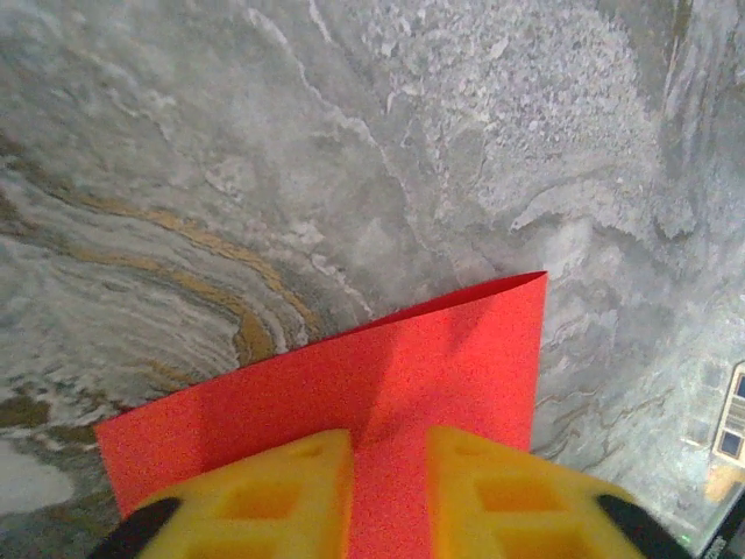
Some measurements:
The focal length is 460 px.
- Which side would I find the red paper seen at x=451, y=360 on relative to my fingers, left or right?
- right
- Vertical offset of the red paper w.r.t. gripper axis, gripper frame. Give it in cm.
- 1.2 cm up
- How far does the red paper lie from the point of view of this shot (cm)?
- roughly 10.2 cm
